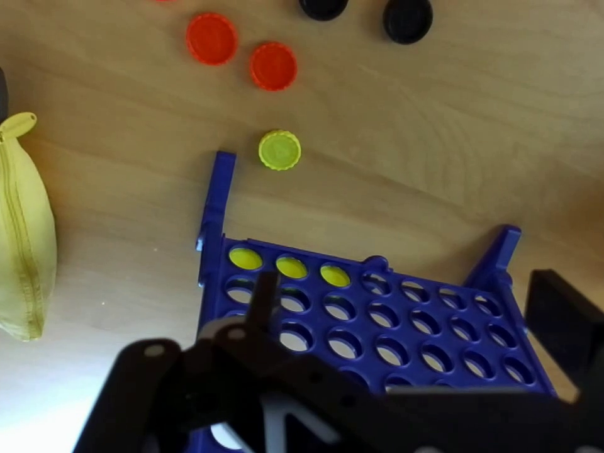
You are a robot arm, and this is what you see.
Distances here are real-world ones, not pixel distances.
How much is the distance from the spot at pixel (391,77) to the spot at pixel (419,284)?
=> 164 millimetres.
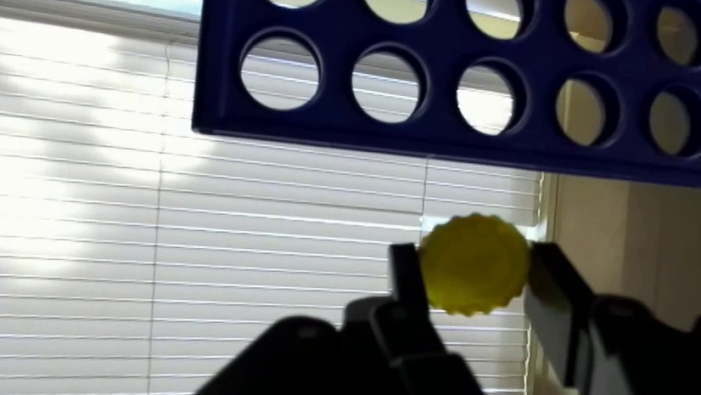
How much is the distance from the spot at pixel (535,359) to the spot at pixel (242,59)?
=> 784 millimetres.
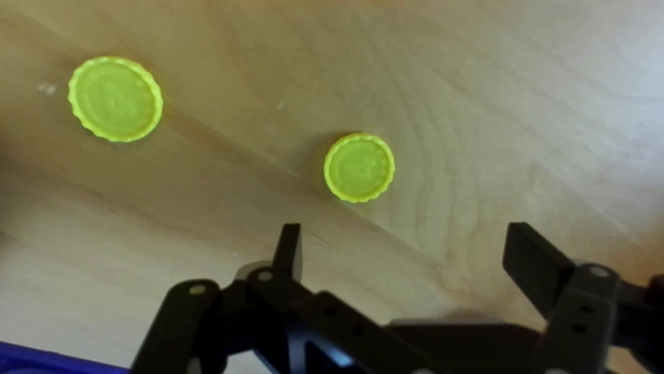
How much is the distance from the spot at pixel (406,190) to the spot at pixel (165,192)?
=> 110 millimetres.
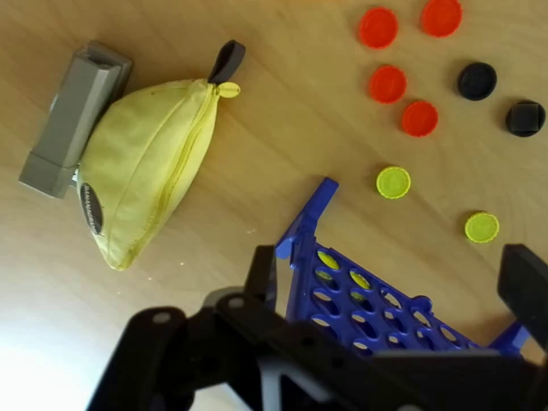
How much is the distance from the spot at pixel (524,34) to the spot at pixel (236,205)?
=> 297 millimetres.
